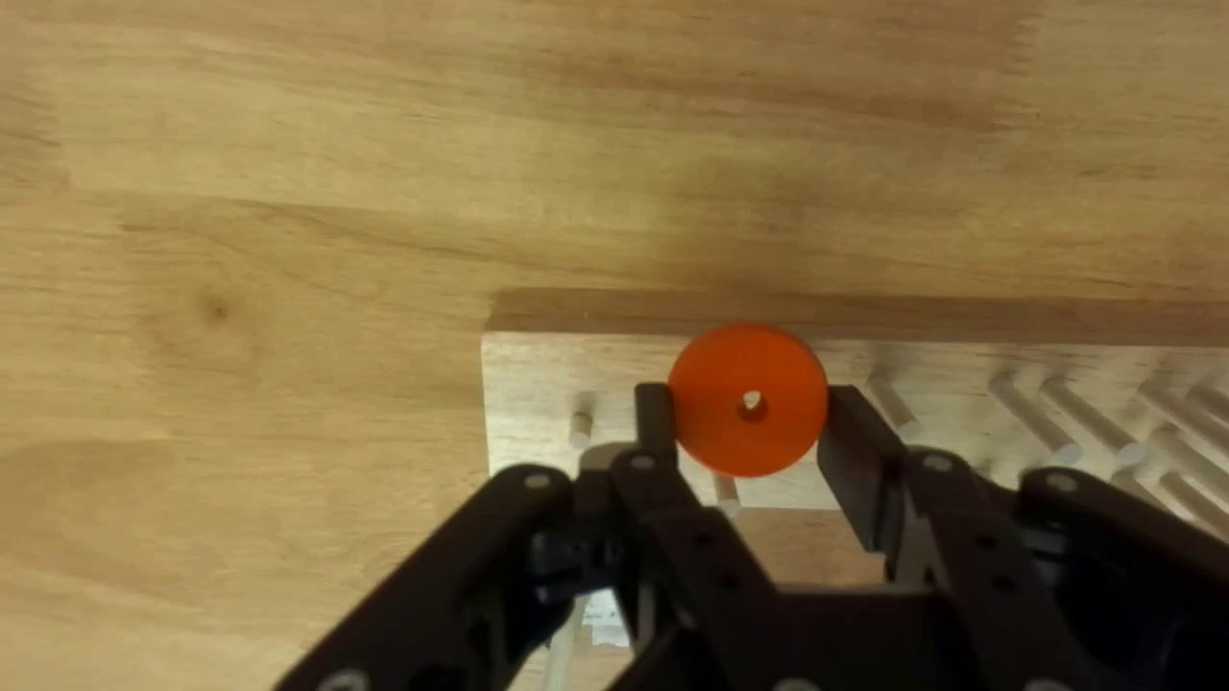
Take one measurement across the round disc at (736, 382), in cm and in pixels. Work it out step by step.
True size ≈ 3.8 cm
Edge pixels: (704, 333), (791, 465)
Apparent size = √((791 - 704)² + (465 - 333)²) = 158 px
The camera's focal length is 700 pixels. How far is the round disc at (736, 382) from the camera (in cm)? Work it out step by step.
Distance = focal length · true size / apparent size = 700 · 3.8 / 158 = 16.8 cm
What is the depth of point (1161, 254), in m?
0.188
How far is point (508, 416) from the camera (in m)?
0.202
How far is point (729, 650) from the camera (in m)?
0.075
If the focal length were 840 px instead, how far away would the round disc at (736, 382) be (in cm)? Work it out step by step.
Distance = focal length · true size / apparent size = 840 · 3.8 / 158 = 20.2 cm
